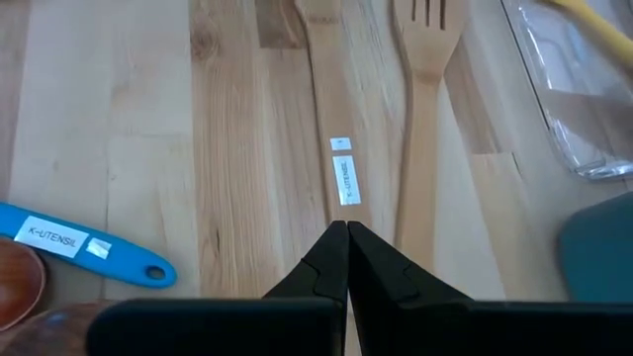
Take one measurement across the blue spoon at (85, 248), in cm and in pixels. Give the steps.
Physical size ≈ 1.7 cm
Endpoints: (79, 266), (92, 230)
Size in pixels = √((92 − 79)² + (266 − 230)²) = 38 px
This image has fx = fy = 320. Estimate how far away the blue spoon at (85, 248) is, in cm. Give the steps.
Depth = focal length × physical size / size in pixels = 320 × 1.7 / 38 = 14.3 cm
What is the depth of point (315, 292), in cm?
6.0
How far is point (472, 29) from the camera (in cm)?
25.7
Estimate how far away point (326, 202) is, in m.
0.190
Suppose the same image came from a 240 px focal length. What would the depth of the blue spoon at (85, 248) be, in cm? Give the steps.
Depth = focal length × physical size / size in pixels = 240 × 1.7 / 38 = 10.7 cm
